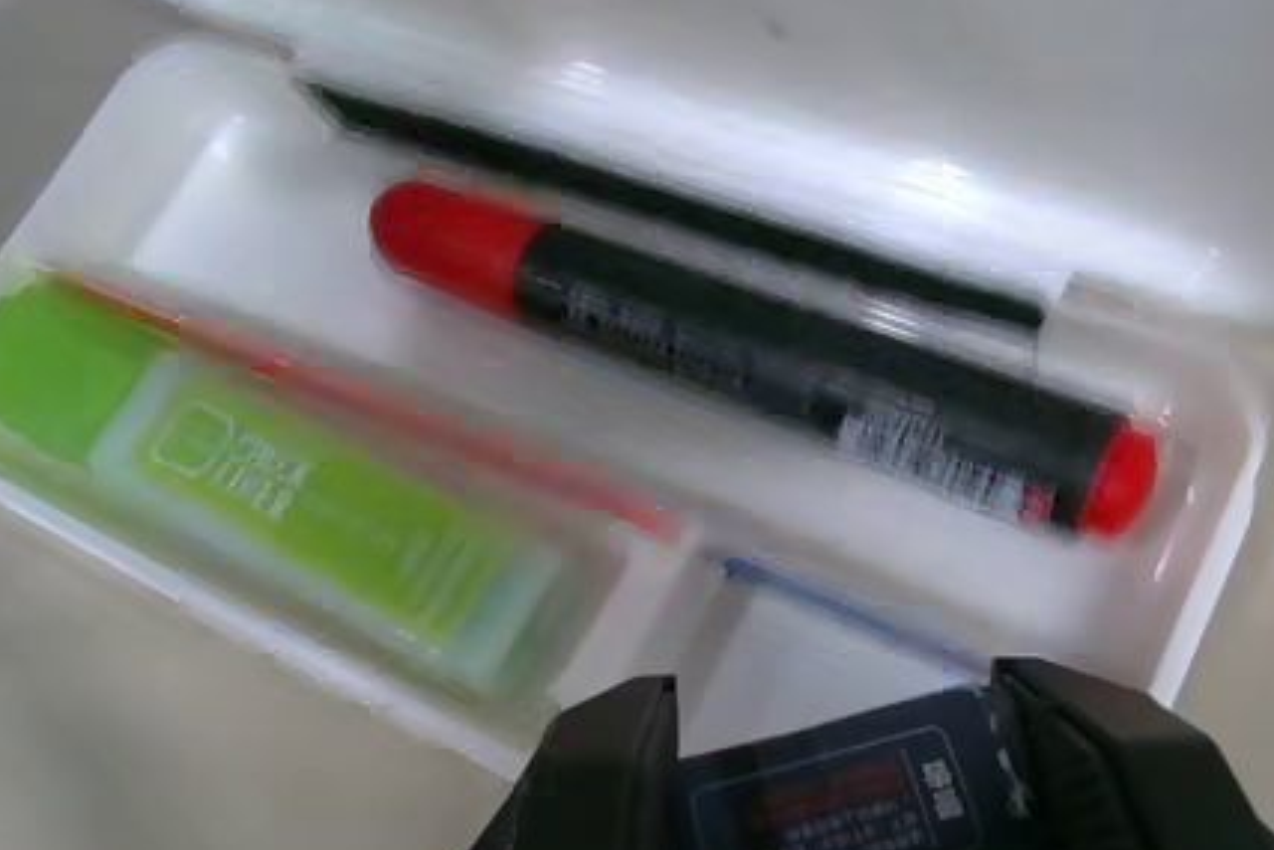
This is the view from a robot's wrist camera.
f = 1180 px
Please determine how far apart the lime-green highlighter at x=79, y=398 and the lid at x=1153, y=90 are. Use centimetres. About 16.0cm
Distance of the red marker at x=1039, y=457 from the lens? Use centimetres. About 15.0cm
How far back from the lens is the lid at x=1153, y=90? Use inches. About 4.9in
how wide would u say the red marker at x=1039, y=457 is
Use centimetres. About 1.5cm
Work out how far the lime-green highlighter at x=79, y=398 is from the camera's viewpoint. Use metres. About 0.182m
